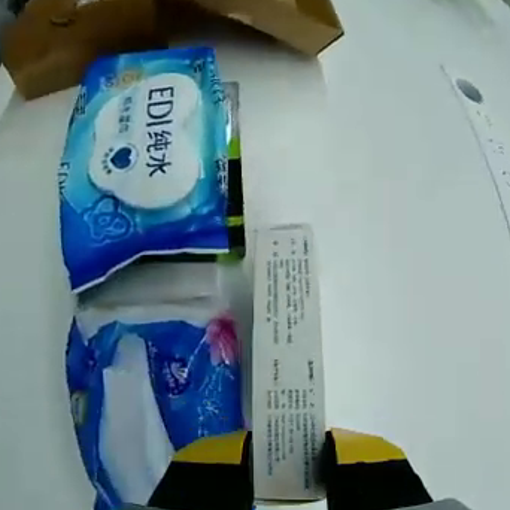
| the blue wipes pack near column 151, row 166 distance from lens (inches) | 6.4 |
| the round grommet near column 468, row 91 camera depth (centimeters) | 28.2 |
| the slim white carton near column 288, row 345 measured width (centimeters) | 2.7 |
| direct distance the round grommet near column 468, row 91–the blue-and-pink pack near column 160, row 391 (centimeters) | 43.5 |
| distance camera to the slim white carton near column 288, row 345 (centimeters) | 12.0 |
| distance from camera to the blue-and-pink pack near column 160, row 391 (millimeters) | 126 |
